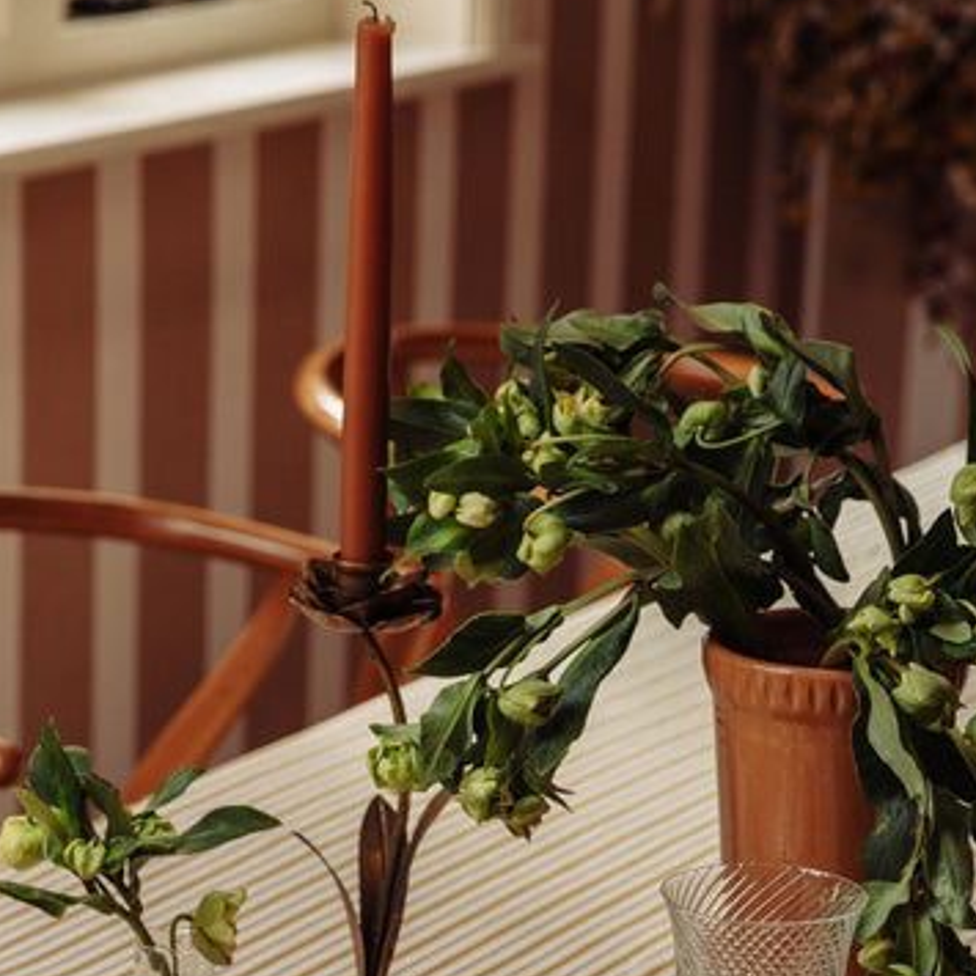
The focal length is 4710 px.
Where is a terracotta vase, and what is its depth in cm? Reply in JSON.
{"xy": [826, 834], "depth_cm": 203.4}
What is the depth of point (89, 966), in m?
2.318
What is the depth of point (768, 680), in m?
2.020
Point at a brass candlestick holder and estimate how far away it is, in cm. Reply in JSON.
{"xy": [380, 820], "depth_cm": 209.0}
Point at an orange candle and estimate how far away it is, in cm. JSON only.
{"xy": [367, 301], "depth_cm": 193.1}
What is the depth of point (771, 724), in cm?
202.5
